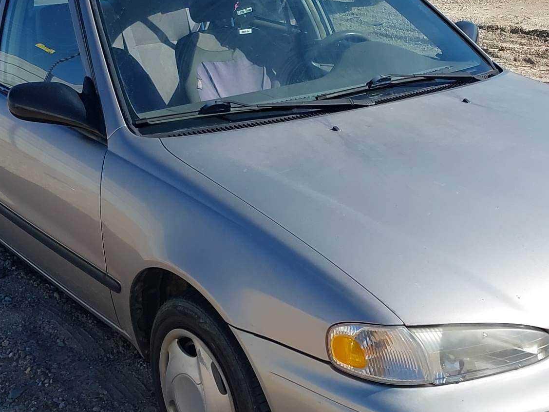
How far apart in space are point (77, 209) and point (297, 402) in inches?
53.2

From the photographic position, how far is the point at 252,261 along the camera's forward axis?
108 inches

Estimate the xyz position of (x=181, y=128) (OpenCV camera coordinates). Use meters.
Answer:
(-0.32, -0.27, 3.37)

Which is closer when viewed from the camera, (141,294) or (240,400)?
(240,400)

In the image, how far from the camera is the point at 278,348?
264 cm

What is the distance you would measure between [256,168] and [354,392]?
89 centimetres

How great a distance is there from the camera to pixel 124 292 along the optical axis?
3.39 meters

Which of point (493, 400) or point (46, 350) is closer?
point (493, 400)

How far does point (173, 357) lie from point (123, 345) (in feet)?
3.43

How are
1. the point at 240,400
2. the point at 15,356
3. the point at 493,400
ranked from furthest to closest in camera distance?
1. the point at 15,356
2. the point at 240,400
3. the point at 493,400

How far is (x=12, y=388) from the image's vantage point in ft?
12.9

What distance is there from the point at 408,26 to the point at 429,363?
2169mm

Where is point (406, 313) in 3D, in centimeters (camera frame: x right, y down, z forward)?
(34, 28, 246)

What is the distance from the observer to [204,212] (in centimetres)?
295

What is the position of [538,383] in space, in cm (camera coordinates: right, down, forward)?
(68, 45, 243)

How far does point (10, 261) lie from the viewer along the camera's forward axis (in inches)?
203

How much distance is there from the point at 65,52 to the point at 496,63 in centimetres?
182

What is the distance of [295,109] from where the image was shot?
3.51m

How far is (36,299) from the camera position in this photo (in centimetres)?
471

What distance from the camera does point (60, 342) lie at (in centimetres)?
427

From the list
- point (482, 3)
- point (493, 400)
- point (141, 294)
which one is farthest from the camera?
point (482, 3)

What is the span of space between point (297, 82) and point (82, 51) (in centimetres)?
81

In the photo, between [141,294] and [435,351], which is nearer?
[435,351]
